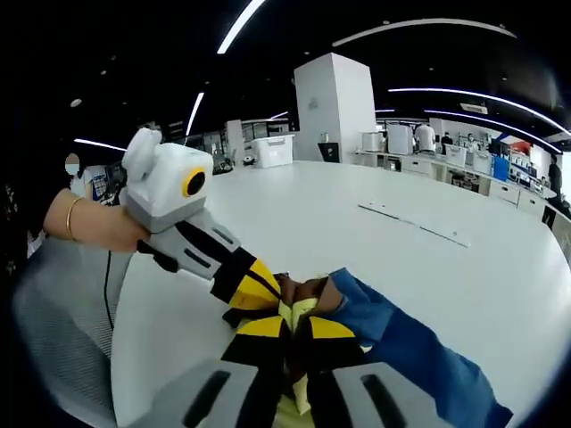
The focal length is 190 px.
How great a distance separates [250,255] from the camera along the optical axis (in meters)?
0.178

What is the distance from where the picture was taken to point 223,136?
211.52 inches

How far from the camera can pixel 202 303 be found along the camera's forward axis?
0.680 feet

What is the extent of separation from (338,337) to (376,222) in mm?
332

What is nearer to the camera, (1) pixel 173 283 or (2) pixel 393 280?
(2) pixel 393 280

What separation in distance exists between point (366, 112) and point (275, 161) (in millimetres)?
2427

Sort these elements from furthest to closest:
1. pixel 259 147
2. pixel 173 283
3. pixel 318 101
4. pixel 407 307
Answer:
pixel 318 101, pixel 259 147, pixel 173 283, pixel 407 307

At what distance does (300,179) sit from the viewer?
0.811 metres

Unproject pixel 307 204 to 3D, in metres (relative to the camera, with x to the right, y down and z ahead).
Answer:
(0.039, -0.069, 0.506)

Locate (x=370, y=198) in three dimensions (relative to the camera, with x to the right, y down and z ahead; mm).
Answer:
(227, -93, 512)

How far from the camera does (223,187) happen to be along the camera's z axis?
84.5 cm

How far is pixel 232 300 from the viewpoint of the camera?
0.152 m

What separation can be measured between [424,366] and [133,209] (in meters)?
0.275

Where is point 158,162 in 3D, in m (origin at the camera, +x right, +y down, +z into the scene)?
(-0.100, -0.050, 0.107)

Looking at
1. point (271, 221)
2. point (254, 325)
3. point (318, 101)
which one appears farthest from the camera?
point (318, 101)

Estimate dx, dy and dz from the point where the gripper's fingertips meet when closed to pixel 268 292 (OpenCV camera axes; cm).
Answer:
(-3.4, 0.1, 3.5)

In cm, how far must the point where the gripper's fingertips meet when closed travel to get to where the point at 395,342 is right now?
9.6

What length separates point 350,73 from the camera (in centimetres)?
217.8

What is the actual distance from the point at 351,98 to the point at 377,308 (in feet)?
10.594

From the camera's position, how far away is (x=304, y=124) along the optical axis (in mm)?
2984

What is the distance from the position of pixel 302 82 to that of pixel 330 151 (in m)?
1.553

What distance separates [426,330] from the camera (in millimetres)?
131

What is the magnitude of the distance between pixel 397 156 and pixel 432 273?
2.255m

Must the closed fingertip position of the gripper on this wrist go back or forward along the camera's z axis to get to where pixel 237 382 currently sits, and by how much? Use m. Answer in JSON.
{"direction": "back", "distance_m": 0.080}

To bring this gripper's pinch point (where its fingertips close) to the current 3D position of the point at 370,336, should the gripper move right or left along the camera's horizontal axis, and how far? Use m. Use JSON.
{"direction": "right", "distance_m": 0.047}

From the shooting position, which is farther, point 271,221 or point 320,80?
point 320,80
